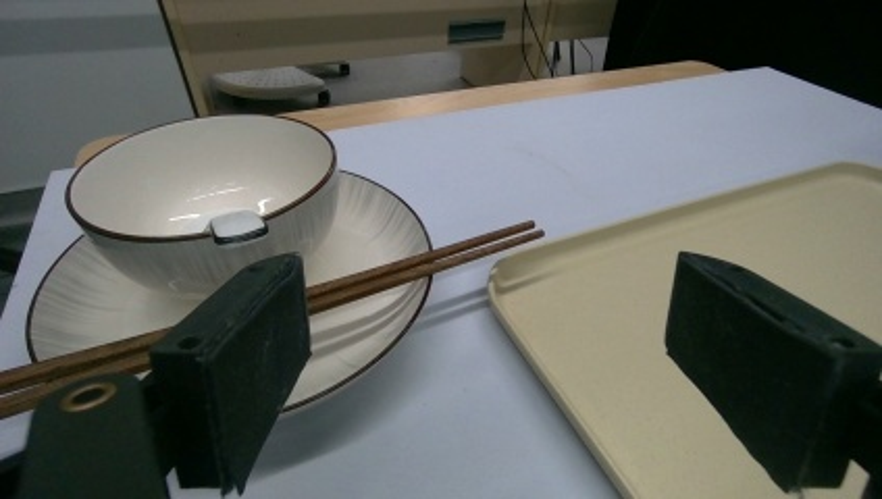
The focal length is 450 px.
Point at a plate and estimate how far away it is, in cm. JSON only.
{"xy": [365, 238], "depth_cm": 27.4}
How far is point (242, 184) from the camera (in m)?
0.259
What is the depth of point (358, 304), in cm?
23.7
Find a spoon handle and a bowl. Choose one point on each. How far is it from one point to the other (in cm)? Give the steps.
Spoon handle: pixel (238, 227), depth ≈ 15.2 cm
Bowl: pixel (196, 188), depth ≈ 24.9 cm
Difference in the image plane ≈ 7.2 cm
Depth difference = 24.9 − 15.2 = 9.7 cm
Straight-line distance = √(difference in the image plane² + depth difference²) = √(7.2² + 9.7²) = 12.1 cm
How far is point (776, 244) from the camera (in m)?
0.304
